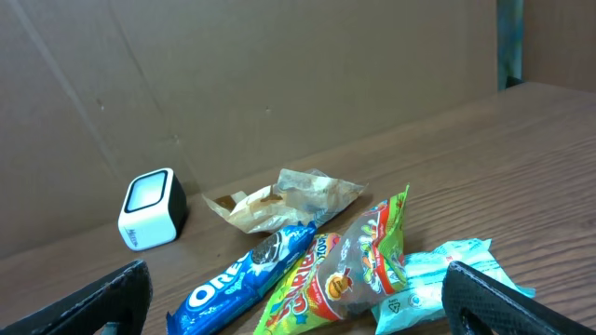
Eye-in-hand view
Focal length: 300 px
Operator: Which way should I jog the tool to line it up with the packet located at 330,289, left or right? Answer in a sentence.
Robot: To grasp the packet located at 330,289, the jaws have to slide right.
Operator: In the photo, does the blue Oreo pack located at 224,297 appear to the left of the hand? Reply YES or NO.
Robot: YES.
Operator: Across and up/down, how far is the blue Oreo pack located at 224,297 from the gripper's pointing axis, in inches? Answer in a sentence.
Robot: The sideways and vertical offset from the gripper's axis to the blue Oreo pack located at 224,297 is 2.9in left and 7.1in down.
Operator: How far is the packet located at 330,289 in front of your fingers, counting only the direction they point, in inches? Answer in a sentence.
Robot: The remaining forward travel before the fingers are even with the packet located at 330,289 is 4.5in.
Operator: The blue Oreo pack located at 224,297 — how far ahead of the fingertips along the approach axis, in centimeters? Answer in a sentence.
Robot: The forward offset of the blue Oreo pack located at 224,297 from the gripper's fingertips along the approach axis is 15.4cm.
